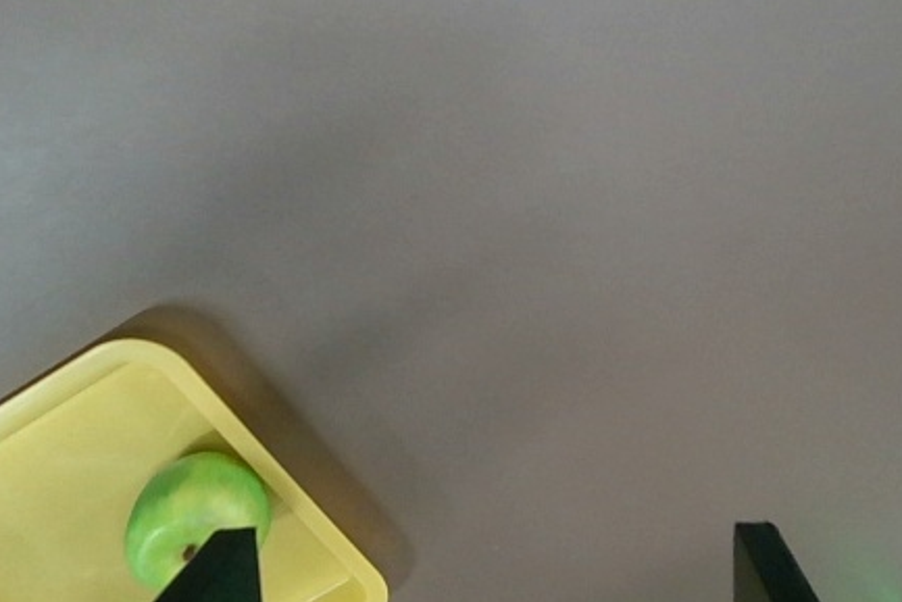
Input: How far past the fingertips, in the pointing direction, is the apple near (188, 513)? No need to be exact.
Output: Measured along the approach axis, the fingertips are short of the apple near (188, 513) by 0.28 m.
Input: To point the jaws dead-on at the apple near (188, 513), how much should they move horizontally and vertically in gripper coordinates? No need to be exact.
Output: To center the apple near (188, 513) on the tool axis, the gripper moves 0.19 m left and 0.12 m down.
